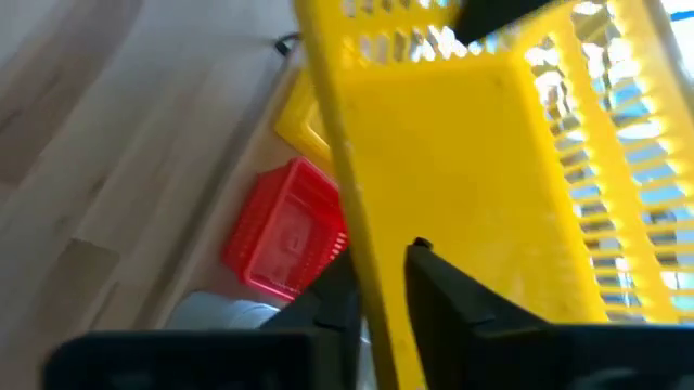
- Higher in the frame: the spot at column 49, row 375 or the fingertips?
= The fingertips.
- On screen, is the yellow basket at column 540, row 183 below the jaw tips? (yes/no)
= No.
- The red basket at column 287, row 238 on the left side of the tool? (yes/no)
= Yes.
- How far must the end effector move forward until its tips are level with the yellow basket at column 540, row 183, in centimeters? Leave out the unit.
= 9.5
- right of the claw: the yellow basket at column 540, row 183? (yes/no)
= Yes.
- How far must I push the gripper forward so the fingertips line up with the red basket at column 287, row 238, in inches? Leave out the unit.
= 10.9
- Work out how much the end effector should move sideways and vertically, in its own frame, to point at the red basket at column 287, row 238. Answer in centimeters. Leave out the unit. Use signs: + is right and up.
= (-8.8, -13.9)
